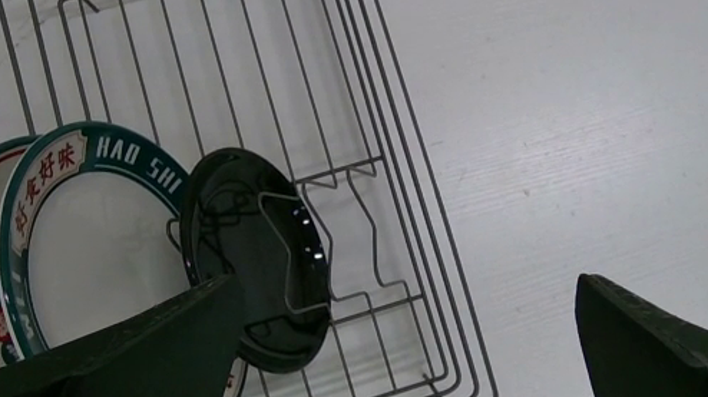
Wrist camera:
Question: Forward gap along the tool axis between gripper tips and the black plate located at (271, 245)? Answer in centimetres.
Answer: About 13.3 cm.

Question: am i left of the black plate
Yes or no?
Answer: No.

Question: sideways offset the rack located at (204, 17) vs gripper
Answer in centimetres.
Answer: Left: 17.4 cm.

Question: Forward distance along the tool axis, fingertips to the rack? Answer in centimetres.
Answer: About 33.5 cm.

